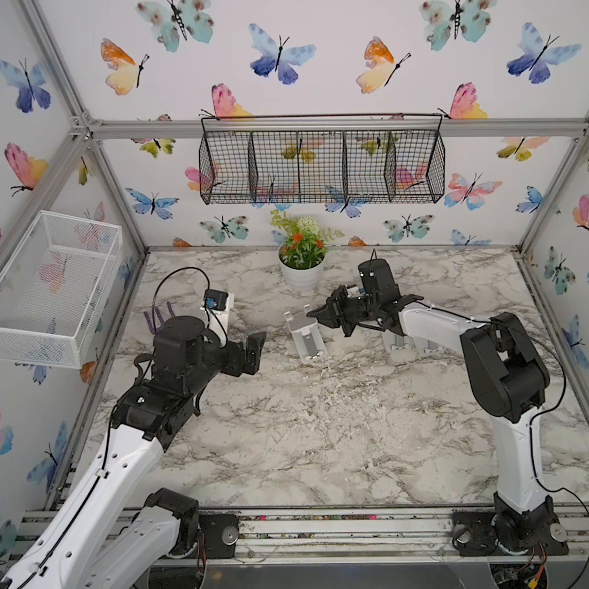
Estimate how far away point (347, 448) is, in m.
0.86
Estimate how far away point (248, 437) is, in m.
0.88
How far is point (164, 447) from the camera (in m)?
0.52
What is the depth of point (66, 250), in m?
0.82
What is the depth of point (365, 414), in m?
0.91
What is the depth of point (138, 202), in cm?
113.8
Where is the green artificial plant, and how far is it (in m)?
(305, 247), 0.983 m
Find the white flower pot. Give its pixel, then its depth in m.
(297, 280), 1.082 m
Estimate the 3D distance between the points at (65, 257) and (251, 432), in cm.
58.3
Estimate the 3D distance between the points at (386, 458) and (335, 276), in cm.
51.6
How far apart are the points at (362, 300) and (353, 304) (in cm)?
2.2
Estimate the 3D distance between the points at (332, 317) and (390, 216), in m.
0.46
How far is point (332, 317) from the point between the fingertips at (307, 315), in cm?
8.3
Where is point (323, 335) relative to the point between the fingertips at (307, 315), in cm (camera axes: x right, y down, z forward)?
4.0, 6.0, 10.3
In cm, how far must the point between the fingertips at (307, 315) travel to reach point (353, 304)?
12.8
